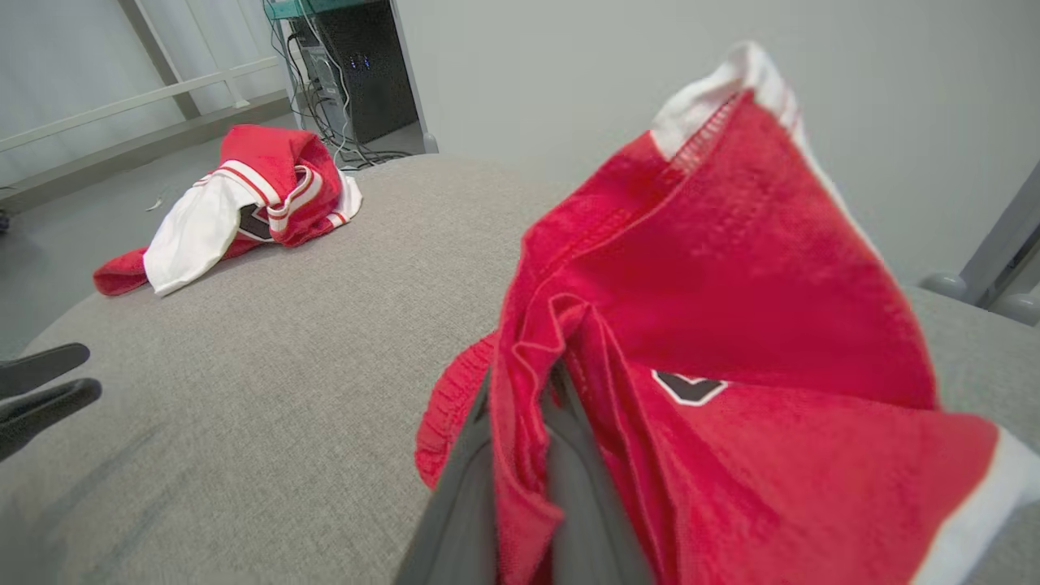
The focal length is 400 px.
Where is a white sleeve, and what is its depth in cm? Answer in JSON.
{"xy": [192, 238], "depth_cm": 32.4}
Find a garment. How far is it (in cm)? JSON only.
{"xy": [276, 196], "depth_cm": 31.4}
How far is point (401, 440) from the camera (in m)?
0.184
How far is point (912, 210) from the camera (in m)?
0.426
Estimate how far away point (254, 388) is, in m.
0.222
